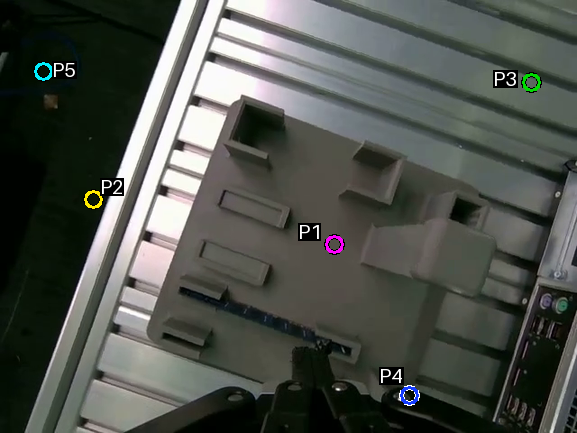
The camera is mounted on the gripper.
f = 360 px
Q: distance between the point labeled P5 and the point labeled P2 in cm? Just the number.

43.2

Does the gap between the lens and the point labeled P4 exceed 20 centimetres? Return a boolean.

false

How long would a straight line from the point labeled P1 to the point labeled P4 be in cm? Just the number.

17.7

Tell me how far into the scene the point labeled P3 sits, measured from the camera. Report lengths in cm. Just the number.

30.1

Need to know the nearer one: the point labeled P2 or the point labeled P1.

point labeled P1

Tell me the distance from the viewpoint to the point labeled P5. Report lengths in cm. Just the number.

109.2

